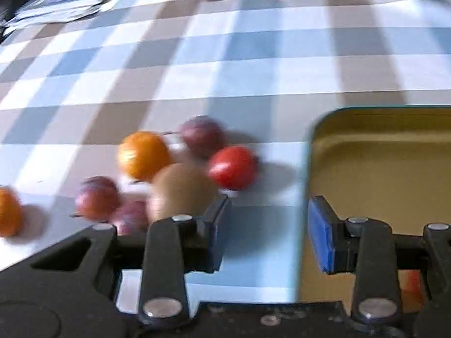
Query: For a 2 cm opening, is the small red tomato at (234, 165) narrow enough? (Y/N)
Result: N
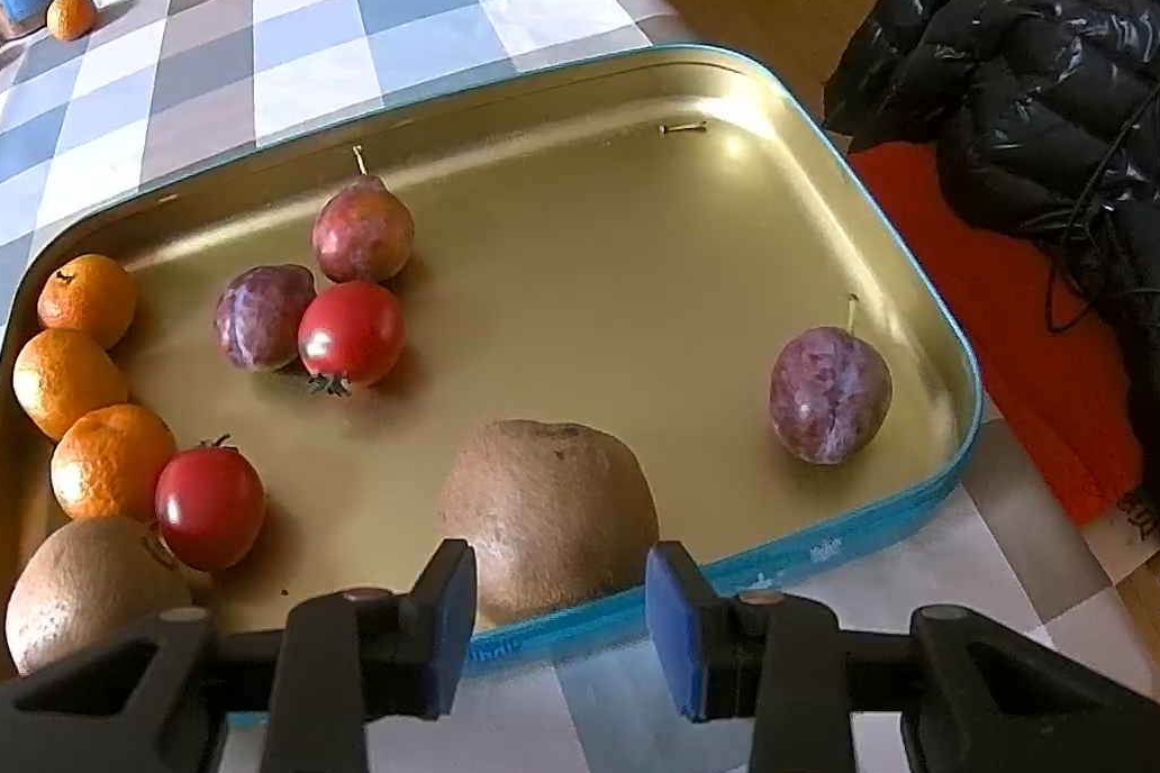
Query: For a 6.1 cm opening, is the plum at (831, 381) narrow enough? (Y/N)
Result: Y
